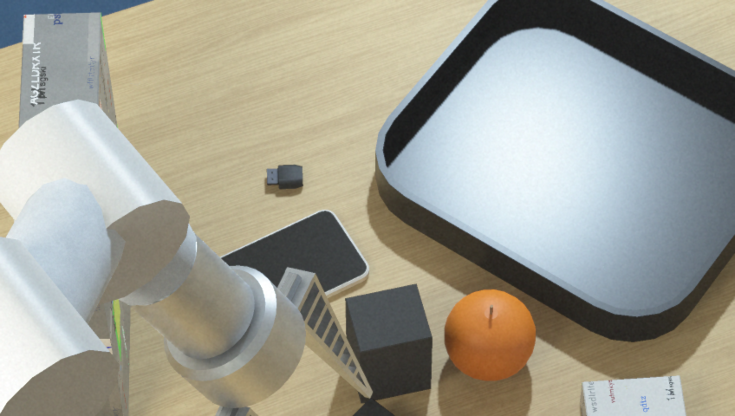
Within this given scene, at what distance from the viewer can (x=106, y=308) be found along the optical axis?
70.98 inches

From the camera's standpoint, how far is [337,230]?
204.7cm

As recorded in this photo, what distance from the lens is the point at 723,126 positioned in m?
2.106

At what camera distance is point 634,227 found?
2053 millimetres

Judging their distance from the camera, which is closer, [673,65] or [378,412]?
[378,412]

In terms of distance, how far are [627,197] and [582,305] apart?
12.5 cm

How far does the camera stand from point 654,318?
1.975 metres

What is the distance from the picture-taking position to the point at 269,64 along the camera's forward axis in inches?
84.49

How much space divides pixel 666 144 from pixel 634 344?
0.186 metres

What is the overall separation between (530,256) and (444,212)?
77 mm

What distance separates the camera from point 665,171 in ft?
6.830

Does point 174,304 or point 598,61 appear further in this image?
point 598,61

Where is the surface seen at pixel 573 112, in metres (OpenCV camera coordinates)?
(0.165, -0.077, 2.114)

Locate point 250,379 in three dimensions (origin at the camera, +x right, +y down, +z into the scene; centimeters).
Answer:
(-7.2, 10.6, 162.6)

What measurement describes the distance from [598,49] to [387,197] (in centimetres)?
23.0

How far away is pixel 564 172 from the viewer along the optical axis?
2082mm

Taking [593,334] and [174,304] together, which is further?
[593,334]

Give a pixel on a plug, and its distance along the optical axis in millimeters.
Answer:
(285, 177), 2072 millimeters
